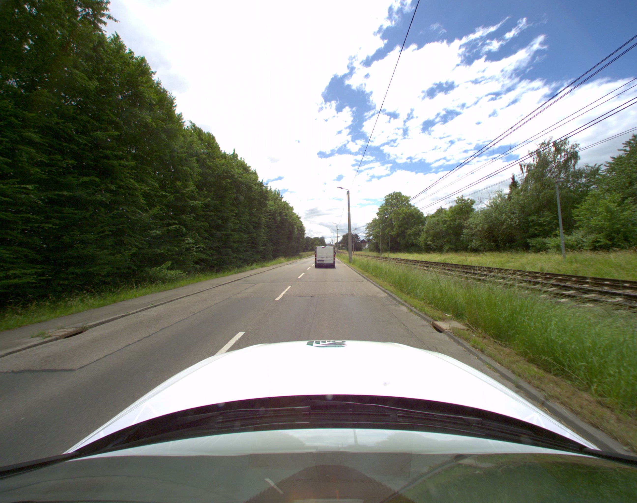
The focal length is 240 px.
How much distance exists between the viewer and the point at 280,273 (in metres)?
17.3

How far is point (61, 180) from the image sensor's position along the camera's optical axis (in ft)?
27.4

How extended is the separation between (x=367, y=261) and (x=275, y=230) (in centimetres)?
3037

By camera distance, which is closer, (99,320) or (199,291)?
(99,320)

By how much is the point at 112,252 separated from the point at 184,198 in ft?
19.3

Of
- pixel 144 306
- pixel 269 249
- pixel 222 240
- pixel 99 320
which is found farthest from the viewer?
pixel 269 249

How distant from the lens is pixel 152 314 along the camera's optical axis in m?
6.31

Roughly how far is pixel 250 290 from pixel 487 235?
33594 millimetres

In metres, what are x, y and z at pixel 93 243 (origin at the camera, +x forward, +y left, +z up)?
(9.78, 9.43, 0.28)

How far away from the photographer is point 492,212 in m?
30.4

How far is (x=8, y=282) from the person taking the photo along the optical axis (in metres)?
7.00

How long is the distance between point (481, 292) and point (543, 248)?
97.2 feet

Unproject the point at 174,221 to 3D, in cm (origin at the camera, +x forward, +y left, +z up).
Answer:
(1389, 866, 162)

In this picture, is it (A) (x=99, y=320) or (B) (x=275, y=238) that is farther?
(B) (x=275, y=238)

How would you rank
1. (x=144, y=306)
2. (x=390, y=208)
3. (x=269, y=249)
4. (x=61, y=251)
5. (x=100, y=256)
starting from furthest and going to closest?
(x=390, y=208) → (x=269, y=249) → (x=61, y=251) → (x=100, y=256) → (x=144, y=306)

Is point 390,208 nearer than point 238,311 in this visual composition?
No

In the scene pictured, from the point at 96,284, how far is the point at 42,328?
257 inches

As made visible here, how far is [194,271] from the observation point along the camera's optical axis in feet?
53.5

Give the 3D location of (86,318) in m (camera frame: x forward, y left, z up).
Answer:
(6.01, 5.97, -1.70)

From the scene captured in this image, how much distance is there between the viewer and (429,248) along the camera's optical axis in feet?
165

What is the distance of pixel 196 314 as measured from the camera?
618 centimetres

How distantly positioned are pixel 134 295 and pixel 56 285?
96.3 inches

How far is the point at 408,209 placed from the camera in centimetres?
6966
